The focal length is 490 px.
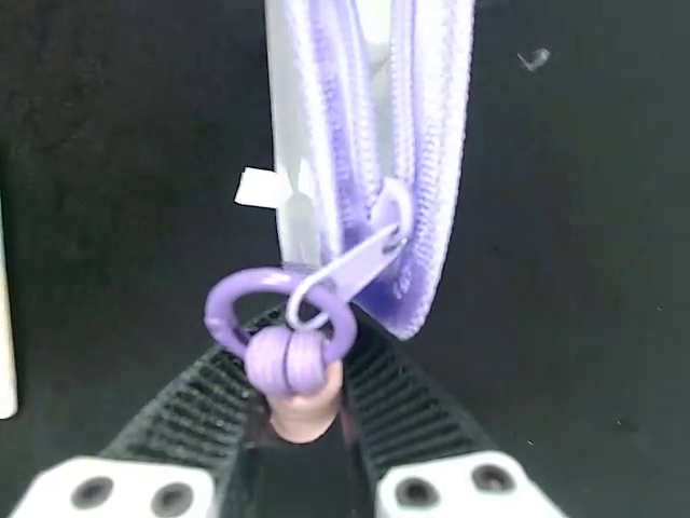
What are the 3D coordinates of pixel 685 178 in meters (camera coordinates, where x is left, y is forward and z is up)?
(-0.235, 0.333, 0.051)

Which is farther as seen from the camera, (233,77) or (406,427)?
(233,77)

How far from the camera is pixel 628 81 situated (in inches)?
12.73

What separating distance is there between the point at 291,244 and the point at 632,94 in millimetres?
246

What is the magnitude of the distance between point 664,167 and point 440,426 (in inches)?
12.74

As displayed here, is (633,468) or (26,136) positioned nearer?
(26,136)

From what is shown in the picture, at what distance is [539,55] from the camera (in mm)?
311

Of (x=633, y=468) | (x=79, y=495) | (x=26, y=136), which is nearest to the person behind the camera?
(x=79, y=495)

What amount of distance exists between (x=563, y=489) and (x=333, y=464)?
0.520 ft

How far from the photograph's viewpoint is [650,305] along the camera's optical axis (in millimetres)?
332

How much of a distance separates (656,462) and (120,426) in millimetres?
350

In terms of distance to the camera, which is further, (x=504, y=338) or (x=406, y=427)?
(x=504, y=338)

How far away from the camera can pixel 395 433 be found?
92mm

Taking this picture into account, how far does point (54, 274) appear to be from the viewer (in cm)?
25.9

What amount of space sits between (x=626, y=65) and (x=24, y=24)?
0.360 metres

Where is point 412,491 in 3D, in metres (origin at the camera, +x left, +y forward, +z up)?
(-0.012, 0.079, -0.038)

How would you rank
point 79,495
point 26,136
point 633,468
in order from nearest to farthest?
point 79,495, point 26,136, point 633,468

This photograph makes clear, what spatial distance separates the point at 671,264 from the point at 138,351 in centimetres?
34.4

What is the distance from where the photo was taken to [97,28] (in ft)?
0.854

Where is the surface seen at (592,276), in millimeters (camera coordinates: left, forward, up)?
(-166, 323, -15)

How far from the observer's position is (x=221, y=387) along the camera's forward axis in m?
0.100

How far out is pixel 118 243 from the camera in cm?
26.5

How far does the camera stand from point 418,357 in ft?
0.988
